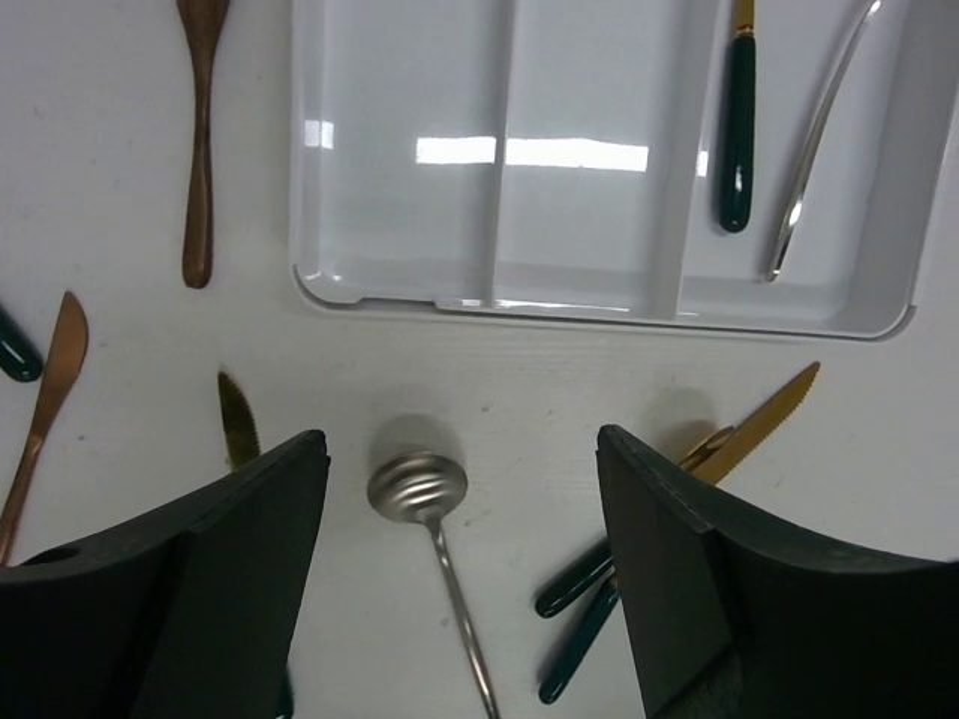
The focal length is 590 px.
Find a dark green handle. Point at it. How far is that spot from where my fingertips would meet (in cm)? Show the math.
Where the fingertips would meet: pixel (461, 440), depth ≈ 14.9 cm
Dark green handle: pixel (737, 168), depth ≈ 26.3 cm
Forward = object depth - fingertip depth = 26.3 - 14.9 = 11.4 cm
Right of the fingertips ≈ 11.9 cm
Down from the fingertips ≈ -10.6 cm
Total distance = √(forward² + right² + down²) = √(11.4² + 11.9² + (-10.6)²) = 19.6 cm
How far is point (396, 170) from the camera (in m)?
0.261
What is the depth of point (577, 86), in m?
0.259
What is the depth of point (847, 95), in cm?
26.9
